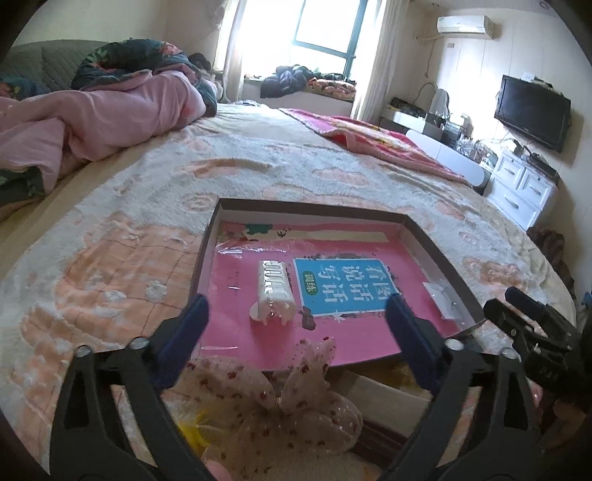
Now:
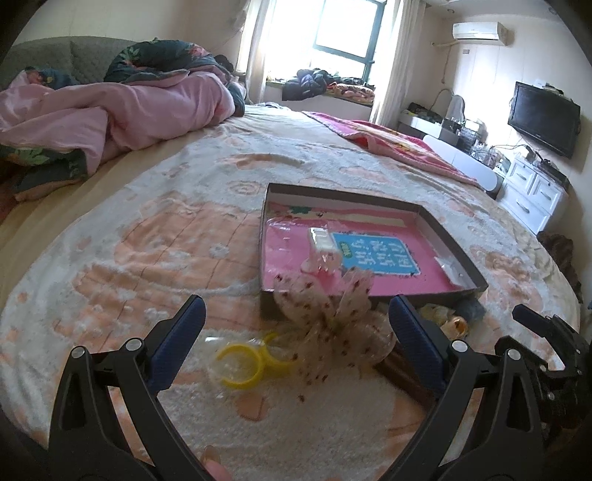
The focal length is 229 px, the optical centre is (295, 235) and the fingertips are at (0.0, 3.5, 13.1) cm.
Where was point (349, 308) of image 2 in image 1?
[295, 398]
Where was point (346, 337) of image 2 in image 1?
[293, 428]
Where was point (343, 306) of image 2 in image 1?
[287, 394]
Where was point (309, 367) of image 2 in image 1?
[244, 463]
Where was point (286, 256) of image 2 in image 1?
[233, 297]
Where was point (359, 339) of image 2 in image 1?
[310, 432]
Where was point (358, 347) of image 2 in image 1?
[309, 441]
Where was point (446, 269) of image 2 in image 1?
[436, 299]
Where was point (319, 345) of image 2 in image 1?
[254, 442]
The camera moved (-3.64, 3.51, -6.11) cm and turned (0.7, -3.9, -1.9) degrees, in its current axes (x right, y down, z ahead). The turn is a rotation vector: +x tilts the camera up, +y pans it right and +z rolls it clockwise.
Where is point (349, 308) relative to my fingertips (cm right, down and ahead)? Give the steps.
Match in image 1: (295, 398)
Lens distortion: too large to triangulate
Depth: about 16.2 cm
Right of the camera: about 4.1 cm
Down from the camera: about 5.4 cm
Offset = (right, down, depth) - fingertips = (4.1, 5.4, 16.2) - (0.0, 3.5, 13.1) = (4.1, 1.9, 3.1) cm
Between the fingers? no
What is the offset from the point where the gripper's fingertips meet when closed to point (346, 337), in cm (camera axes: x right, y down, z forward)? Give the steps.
Match in image 1: (293, 428)
Lens distortion: too large to triangulate
Depth: about 15.5 cm
Right of the camera: about 3.8 cm
Down from the camera: about 7.5 cm
Offset = (right, down, depth) - fingertips = (3.8, 7.5, 15.5) - (0.0, 3.5, 13.1) = (3.8, 4.0, 2.4) cm
Between the fingers? no
